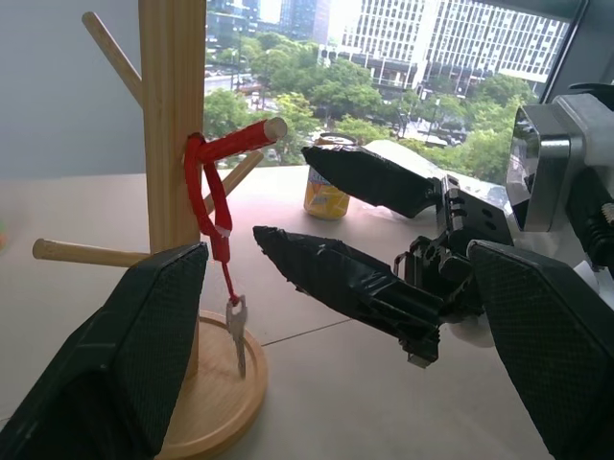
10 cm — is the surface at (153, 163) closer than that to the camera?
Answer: No.
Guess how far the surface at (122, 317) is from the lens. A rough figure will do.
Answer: 6 cm.
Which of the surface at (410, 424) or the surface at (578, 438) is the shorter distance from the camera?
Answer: The surface at (578, 438).
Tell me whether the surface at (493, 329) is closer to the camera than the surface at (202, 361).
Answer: Yes.
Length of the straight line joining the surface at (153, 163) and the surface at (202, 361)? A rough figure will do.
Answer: 15 cm.
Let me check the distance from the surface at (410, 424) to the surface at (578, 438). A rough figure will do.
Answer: 24 cm.
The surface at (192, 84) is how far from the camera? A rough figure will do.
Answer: 17 cm.
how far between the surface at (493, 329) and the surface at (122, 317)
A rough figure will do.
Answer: 8 cm.
